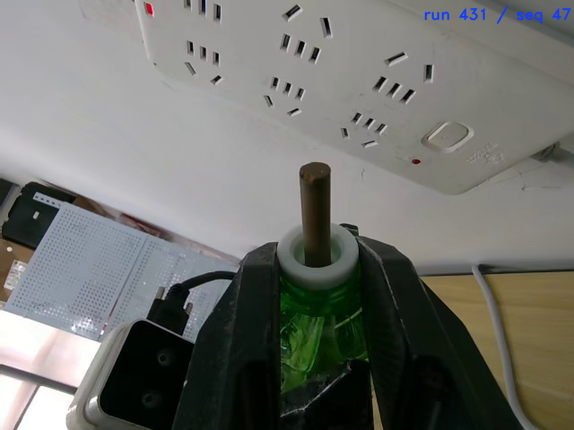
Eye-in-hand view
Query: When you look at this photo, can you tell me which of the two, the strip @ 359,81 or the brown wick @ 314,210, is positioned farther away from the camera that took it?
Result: That would be the strip.
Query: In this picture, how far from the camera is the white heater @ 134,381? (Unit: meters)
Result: Approximately 0.153 m.
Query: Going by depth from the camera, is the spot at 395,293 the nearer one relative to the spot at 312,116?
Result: yes
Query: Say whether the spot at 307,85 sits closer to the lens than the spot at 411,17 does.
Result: no
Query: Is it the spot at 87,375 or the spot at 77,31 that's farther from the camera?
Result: The spot at 77,31 is the more distant one.
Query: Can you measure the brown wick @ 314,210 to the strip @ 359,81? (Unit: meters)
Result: I get 0.101 m.
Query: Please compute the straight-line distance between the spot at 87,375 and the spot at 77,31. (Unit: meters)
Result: Somewhere around 0.250 m.
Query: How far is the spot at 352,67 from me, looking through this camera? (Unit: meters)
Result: The depth is 0.153 m.
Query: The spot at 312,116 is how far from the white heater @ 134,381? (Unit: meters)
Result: Roughly 0.155 m in a straight line.
